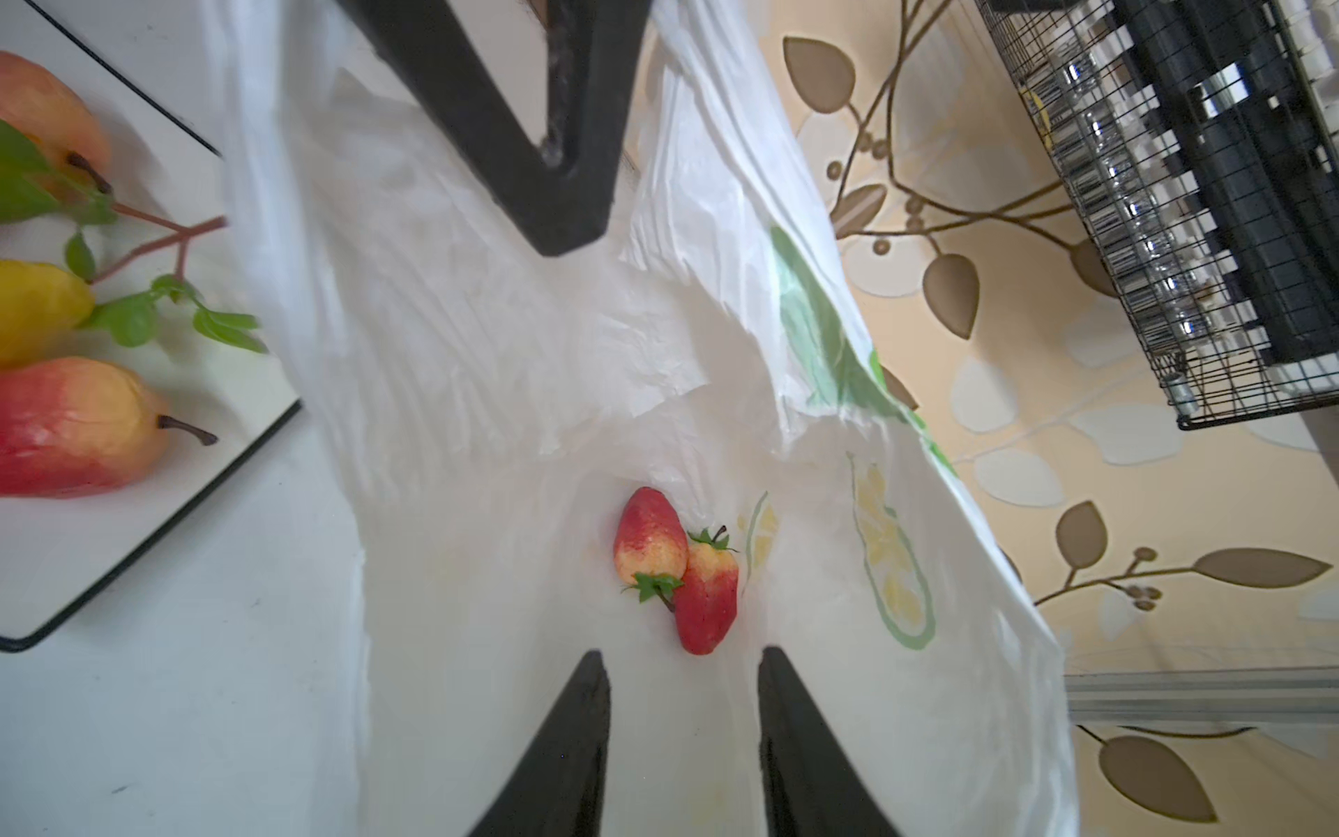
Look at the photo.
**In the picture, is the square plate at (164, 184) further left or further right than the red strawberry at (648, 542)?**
Left

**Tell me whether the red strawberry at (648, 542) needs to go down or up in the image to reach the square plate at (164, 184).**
Up

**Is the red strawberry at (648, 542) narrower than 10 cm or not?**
Yes

